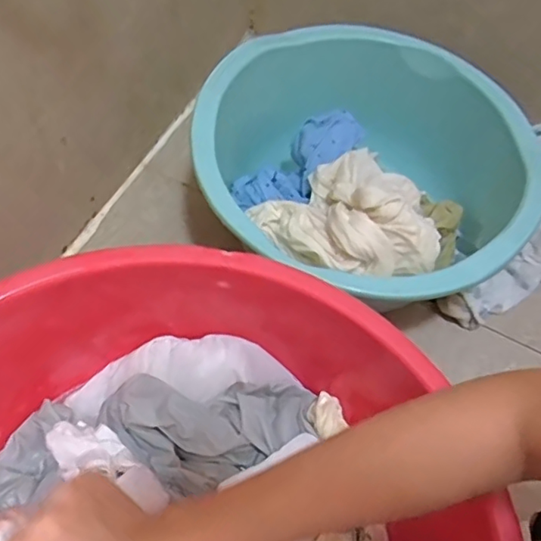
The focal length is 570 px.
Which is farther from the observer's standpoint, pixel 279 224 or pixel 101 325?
pixel 279 224

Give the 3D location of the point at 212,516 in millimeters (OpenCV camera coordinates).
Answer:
(-34, 146, 324)

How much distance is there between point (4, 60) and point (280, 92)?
33.9 centimetres

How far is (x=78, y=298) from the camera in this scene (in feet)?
1.604

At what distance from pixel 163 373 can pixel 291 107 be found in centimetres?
39.6

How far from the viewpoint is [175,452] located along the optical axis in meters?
0.521

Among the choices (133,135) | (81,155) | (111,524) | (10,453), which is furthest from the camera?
(133,135)

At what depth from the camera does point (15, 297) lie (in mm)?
453

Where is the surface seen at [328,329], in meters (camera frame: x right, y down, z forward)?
(0.057, 0.060, 0.556)

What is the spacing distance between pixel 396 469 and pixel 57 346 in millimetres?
342

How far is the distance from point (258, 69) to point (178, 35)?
126 millimetres

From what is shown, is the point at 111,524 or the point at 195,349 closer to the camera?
the point at 111,524

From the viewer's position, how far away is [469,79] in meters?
0.695

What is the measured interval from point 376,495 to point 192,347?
261mm

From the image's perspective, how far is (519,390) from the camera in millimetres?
318

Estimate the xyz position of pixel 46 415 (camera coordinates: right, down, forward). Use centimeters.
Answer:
(-21.6, 14.1, 53.3)

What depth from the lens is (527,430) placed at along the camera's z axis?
306mm

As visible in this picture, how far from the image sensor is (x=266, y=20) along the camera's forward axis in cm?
89.5

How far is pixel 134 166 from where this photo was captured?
762mm

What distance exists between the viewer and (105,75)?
0.635 metres

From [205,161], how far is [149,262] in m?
0.160

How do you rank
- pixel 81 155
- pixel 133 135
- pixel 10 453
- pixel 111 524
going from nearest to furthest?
pixel 111 524 → pixel 10 453 → pixel 81 155 → pixel 133 135

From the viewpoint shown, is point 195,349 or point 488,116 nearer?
point 195,349
